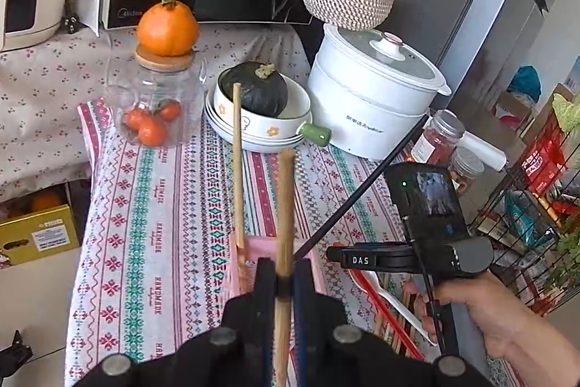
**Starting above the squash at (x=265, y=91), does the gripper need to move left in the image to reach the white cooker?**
No

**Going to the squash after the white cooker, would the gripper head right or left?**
Left

